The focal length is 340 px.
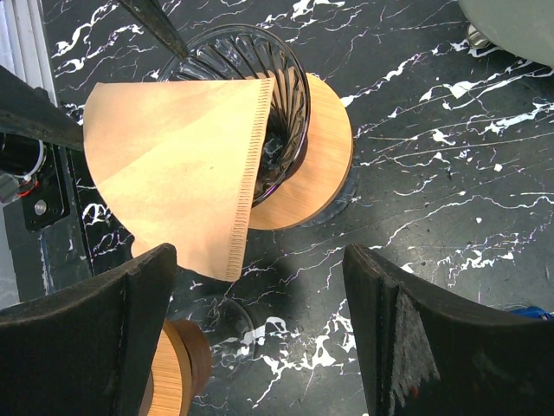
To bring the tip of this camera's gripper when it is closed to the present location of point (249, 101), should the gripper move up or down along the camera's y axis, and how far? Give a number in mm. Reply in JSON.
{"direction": "up", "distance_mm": 78}

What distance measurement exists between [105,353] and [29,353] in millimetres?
29

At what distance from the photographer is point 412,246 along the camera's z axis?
1.006 feet

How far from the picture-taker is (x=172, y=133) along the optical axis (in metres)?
0.191

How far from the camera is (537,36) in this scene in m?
0.249

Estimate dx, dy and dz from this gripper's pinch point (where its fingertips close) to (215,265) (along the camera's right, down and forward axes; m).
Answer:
(-0.024, 0.011, 0.023)

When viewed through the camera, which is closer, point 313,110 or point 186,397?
point 186,397

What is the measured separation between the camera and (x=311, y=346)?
1.058 feet

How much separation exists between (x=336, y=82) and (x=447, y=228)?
179 millimetres

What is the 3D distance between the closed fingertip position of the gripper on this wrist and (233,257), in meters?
0.029

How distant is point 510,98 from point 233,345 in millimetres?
348

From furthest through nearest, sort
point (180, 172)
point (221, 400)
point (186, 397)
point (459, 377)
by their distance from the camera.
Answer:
1. point (221, 400)
2. point (186, 397)
3. point (180, 172)
4. point (459, 377)

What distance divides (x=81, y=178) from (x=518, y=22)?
48.0cm

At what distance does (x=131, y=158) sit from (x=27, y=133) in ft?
0.165

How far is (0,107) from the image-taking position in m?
0.158

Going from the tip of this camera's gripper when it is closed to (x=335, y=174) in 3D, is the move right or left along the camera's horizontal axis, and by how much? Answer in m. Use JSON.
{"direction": "right", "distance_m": 0.047}

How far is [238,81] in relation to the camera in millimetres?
196

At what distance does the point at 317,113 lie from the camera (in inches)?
9.31

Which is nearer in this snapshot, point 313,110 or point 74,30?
point 313,110

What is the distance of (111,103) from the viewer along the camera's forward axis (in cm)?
20.4

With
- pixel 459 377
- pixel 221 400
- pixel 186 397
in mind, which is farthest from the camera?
pixel 221 400

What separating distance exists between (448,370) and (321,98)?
0.204 m

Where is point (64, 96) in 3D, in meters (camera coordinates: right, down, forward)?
(-0.297, -0.159, 0.469)

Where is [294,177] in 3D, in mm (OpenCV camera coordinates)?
(12, -23, 235)

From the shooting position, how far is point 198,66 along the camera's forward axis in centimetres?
21.0

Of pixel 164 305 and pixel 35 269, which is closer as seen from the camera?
pixel 164 305

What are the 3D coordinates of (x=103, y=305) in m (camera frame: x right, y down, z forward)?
(-0.043, 0.023, 0.083)
